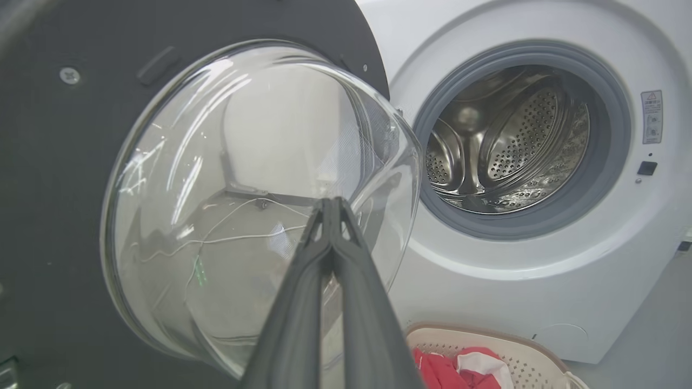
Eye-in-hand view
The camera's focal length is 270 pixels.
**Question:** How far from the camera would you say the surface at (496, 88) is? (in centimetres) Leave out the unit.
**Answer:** 71.5

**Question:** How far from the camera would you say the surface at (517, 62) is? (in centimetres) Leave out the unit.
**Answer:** 38.8

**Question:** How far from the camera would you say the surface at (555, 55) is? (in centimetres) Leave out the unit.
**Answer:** 36.7

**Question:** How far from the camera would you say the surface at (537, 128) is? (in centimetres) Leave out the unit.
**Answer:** 74.3

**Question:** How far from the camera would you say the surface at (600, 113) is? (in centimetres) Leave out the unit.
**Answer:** 39.6

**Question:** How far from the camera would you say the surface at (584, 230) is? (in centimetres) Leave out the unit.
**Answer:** 45.9

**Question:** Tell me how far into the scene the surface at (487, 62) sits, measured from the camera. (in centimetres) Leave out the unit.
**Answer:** 39.6

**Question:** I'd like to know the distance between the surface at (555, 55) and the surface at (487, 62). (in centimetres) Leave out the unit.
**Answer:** 9.1

